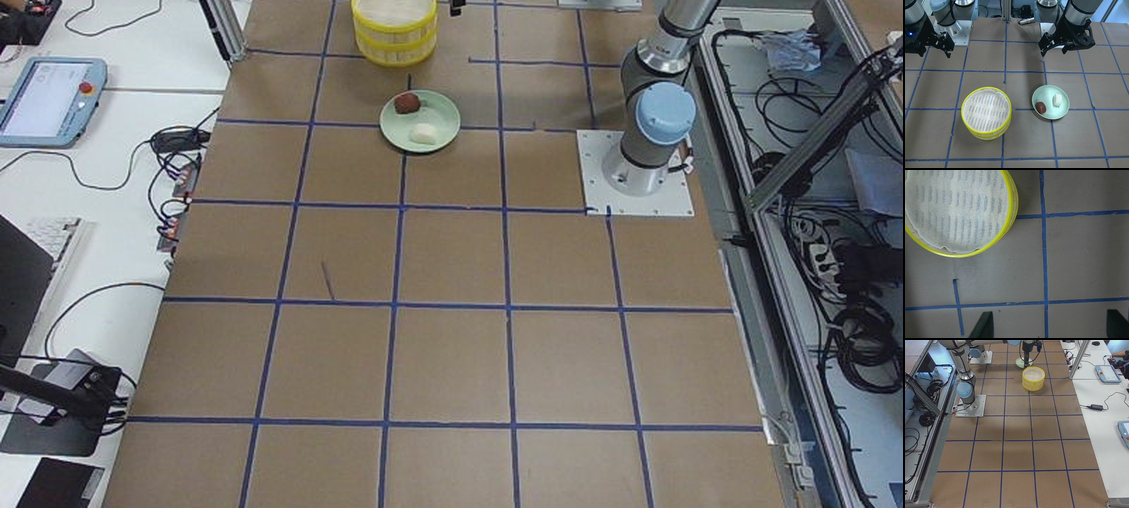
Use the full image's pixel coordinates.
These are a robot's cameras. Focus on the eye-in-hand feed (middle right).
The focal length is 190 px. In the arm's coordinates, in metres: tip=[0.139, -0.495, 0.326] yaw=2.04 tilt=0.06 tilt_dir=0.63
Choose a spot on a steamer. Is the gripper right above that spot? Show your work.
Steamer: pixel (1010, 203)
Where the gripper would land: (1039, 250)
Error right in the picture ~ -0.053 m
Error up in the picture ~ 0.111 m
Picture right, in the arm's axes = (cos(yaw), sin(yaw)) = (cos(2.04), sin(2.04)) = (-0.452, 0.892)
Picture up, in the arm's axes = (-sin(yaw), cos(yaw)) = (-0.892, -0.452)
Move = error right * picture right + error up * picture up = -0.053 * (-0.452, 0.892) + 0.111 * (-0.892, -0.452) = (-0.075, -0.097) m
New position = tip + move = (0.139, -0.495) + (-0.075, -0.097) = (0.064, -0.592) m
Length of the move = sqrt((-0.075)**2 + (-0.097)**2) = 0.123 m
Lined up (within 0.02 m)? 0.123 >= 0.02, so no
